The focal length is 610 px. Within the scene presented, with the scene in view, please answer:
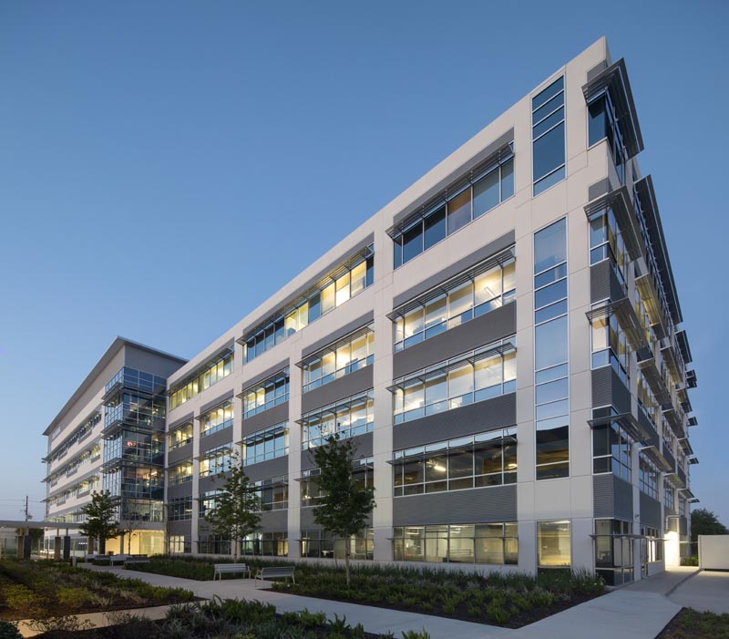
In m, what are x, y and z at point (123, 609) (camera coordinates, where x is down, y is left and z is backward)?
(7.40, 6.15, -15.62)

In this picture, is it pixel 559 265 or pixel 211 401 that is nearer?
pixel 559 265

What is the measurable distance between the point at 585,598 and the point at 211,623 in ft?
35.4

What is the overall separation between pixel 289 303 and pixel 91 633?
31268mm

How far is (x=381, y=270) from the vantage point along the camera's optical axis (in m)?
32.9

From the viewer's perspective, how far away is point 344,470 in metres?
22.9

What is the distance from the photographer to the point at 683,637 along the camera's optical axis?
459 inches

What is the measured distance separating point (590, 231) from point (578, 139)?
3.72m

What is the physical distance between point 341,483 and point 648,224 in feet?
70.6

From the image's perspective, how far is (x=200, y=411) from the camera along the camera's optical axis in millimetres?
53969

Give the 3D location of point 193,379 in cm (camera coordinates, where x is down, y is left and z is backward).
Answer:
(565, 1606, -5753)

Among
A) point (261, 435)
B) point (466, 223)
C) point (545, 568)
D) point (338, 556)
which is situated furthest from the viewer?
point (261, 435)

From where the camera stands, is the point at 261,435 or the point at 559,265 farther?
the point at 261,435

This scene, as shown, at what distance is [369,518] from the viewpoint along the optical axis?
2948cm

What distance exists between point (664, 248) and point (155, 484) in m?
50.3

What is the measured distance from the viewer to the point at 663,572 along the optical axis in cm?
3022

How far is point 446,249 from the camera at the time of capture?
28656 millimetres

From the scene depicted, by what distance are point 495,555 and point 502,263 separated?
38.4 ft

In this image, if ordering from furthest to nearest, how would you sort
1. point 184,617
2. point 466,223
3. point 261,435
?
point 261,435 → point 466,223 → point 184,617

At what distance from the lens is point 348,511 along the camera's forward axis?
22672mm

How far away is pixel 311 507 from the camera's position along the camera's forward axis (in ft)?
119

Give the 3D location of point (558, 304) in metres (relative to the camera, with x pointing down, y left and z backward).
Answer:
(-0.58, -7.30, -23.08)

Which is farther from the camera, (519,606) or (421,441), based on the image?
(421,441)
